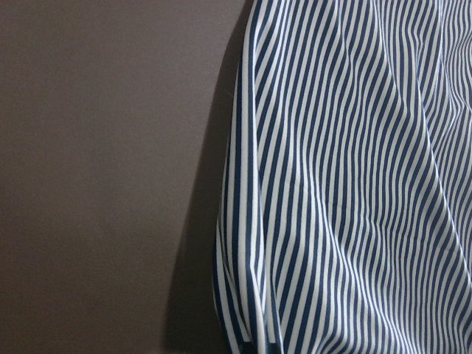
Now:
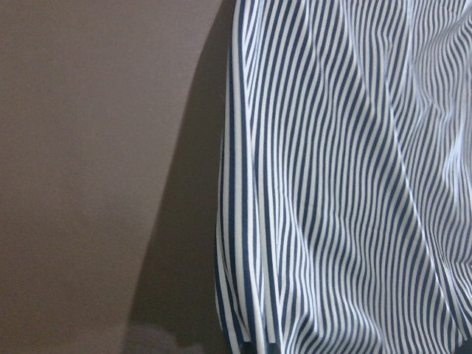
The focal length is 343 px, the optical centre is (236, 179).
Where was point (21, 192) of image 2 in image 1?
[41, 197]
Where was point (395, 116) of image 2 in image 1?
[427, 116]
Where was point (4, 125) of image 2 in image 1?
[22, 124]
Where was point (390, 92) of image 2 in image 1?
[422, 91]
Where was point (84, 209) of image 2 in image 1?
[107, 215]
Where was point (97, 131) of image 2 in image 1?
[121, 131]
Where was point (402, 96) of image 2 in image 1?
[434, 97]
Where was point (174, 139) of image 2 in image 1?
[200, 140]
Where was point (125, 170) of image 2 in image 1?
[150, 173]
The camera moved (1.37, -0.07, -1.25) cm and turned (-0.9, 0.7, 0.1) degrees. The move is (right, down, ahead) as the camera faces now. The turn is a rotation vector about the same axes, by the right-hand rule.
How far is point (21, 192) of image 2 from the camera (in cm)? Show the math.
Same point in image 1: (41, 197)
Lens distortion: small
Without the rotation = (41, 197) rotated by (0.9, -0.7, -0.1) degrees = (36, 192)
Parallax in x = 36 - 21 = 15 px
Pixels from centre = 36 - 236 = -200 px
Depth = (focal length · move right - pixels from centre · move ahead) / parallax = (343 · 1.37 - (-200) · (-1.25)) / 15 = (469.91 - 250) / 15 = 219.91 / 15 = 14.7 cm
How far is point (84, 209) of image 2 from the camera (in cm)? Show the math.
Same point in image 1: (107, 215)
Lens distortion: small
Without the rotation = (107, 215) rotated by (0.9, -0.7, -0.1) degrees = (102, 210)
Parallax in x = 102 - 84 = 18 px
Pixels from centre = 102 - 236 = -134 px
Depth = (focal length · move right - pixels from centre · move ahead) / parallax = (343 · 1.37 - (-134) · (-1.25)) / 18 = (469.91 - 167.5) / 18 = 302.41 / 18 = 16.8 cm
